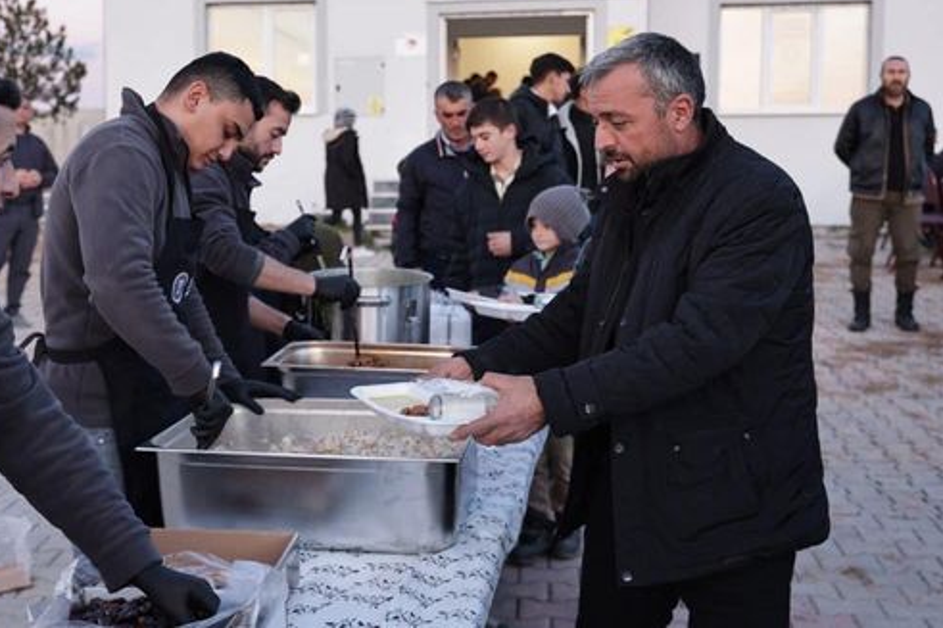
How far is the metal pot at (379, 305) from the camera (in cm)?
403.5
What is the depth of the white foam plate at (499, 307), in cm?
393.8
